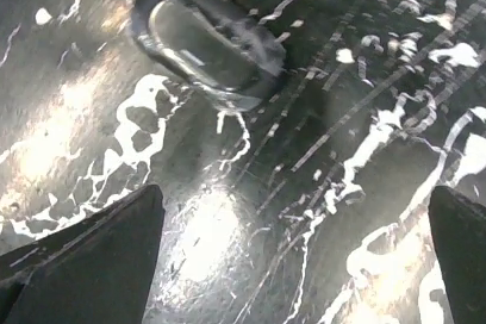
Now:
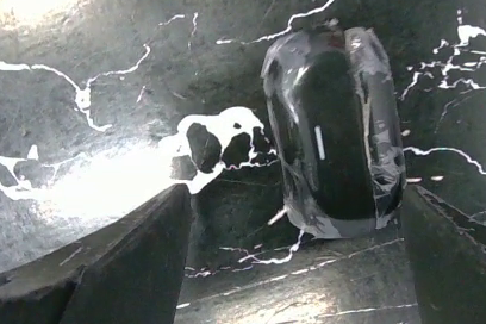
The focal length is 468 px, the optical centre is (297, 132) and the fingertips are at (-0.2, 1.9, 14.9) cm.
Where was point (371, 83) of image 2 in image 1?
out of view
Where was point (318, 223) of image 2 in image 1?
[235, 103]
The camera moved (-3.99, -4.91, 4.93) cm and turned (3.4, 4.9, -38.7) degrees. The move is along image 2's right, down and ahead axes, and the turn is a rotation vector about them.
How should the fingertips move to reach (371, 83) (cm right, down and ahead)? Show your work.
Match in image 1: out of view, so can't triangulate
Depth ≈ 13.6 cm
Right of the camera = (x − centre x) × depth / focal length = (371 − 297) × 13.6 / 468 = 2.2 cm
Down from the camera = (y − centre y) × depth / focal length = (83 − 132) × 13.6 / 468 = -1.4 cm
From the fingertips = (right, down, depth) − fingertips = (2.2, -1.4, 13.6) − (-0.2, 1.9, 14.9) = (2.4, -3.3, -1.3) cm
Would the fingertips close on that exact spot? no
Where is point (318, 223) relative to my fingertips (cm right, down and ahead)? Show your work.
Match in image 1: (235, 103)
Lens distortion: small
Without the rotation = (235, 103) rotated by (-3.4, -4.9, 38.7) degrees = (220, 83)
Shift in y = 83 − 223 = -140 px
Pixels from centre = 83 − 132 = -49 px
Depth = (focal length × move down − pixels from centre × move ahead) / shift = (468 × (-4.91) − (-49) × 4.93) / (-140) = (-2297.88 − (-241.57)) / (-140) = -2056.31 / (-140) = 14.7 cm
Right of the camera = (x − centre x) × depth / focal length = (318 − 297) × 14.7 / 468 = 0.7 cm
Down from the camera = (y − centre y) × depth / focal length = (223 − 132) × 14.7 / 468 = 2.9 cm
From the fingertips = (right, down, depth) − fingertips = (0.7, 2.9, 14.7) − (-0.2, 1.9, 14.9) = (0.9, 1.0, -0.2) cm
Would the fingertips close on that exact spot? yes
